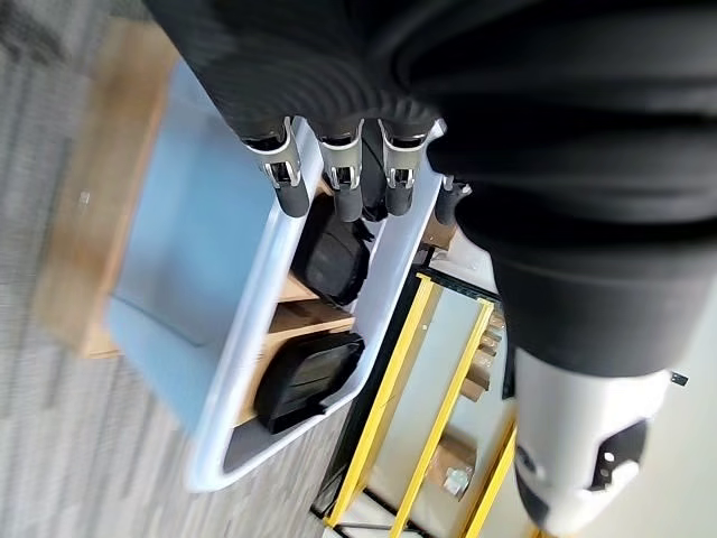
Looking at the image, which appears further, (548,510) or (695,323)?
(548,510)

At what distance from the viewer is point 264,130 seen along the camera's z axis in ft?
0.367

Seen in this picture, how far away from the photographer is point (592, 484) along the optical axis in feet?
0.230

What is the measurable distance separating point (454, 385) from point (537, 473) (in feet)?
4.304

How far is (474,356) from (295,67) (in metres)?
1.361

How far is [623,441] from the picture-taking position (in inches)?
2.60

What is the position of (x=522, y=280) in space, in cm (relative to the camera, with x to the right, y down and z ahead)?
(2.8, -0.1, 6.2)

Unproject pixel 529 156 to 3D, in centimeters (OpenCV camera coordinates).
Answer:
(2.4, -1.9, 5.1)

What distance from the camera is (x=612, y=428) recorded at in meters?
0.065

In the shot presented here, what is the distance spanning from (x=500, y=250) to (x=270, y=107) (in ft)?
0.234

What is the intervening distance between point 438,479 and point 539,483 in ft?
4.638

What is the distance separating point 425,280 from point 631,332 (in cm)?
132.6

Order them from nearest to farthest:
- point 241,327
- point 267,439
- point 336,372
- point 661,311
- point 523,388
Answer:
point 661,311
point 523,388
point 241,327
point 267,439
point 336,372

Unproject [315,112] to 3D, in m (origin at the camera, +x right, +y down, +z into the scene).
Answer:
(-0.014, -0.047, 0.093)

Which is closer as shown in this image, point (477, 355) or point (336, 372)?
point (336, 372)

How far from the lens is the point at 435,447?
132.2cm

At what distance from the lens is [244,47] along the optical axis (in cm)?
7.2

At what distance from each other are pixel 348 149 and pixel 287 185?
0.032 m

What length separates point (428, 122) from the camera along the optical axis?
0.116 metres

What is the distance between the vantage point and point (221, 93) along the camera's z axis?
3.55 inches

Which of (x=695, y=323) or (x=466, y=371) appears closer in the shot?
(x=695, y=323)

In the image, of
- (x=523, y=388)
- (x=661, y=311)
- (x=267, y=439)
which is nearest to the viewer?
(x=661, y=311)

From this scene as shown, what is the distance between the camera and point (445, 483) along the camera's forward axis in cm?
129.4
